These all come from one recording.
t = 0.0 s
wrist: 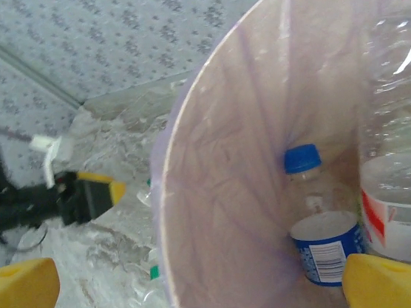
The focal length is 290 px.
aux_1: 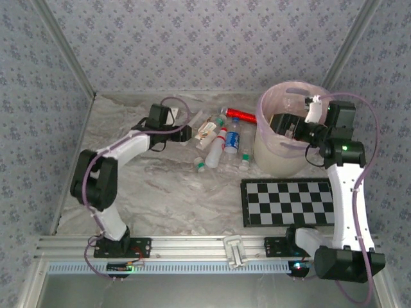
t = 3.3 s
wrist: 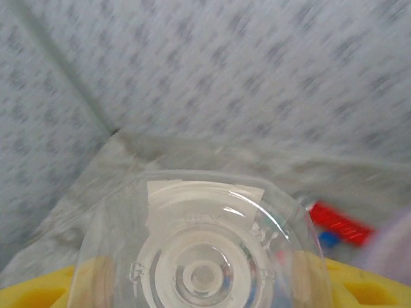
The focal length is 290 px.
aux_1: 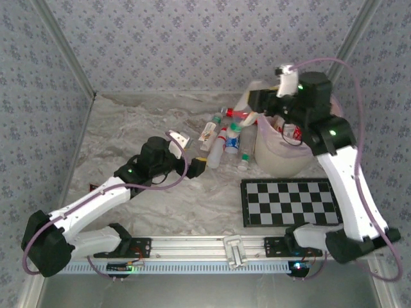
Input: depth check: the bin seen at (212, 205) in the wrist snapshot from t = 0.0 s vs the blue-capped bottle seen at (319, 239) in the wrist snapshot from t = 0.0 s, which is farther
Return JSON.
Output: {"result": "blue-capped bottle"}
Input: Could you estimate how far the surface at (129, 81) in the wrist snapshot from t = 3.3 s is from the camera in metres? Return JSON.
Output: {"result_m": 0.768}
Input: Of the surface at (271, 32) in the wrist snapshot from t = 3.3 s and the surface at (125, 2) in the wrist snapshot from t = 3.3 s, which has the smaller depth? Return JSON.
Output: {"result": "surface at (271, 32) in the wrist snapshot from t = 3.3 s"}
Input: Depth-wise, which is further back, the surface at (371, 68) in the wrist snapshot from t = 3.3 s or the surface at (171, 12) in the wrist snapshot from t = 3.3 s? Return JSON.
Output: {"result": "surface at (171, 12) in the wrist snapshot from t = 3.3 s"}
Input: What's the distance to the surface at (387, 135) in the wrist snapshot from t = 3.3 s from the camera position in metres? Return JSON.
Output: {"result_m": 0.561}
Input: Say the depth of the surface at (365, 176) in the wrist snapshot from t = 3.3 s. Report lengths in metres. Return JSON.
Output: {"result_m": 0.567}
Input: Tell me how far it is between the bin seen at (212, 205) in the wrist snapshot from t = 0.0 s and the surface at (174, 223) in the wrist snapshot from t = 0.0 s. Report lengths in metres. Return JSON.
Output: {"result_m": 0.033}
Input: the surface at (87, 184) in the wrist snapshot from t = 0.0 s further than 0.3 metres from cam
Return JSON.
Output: {"result": true}
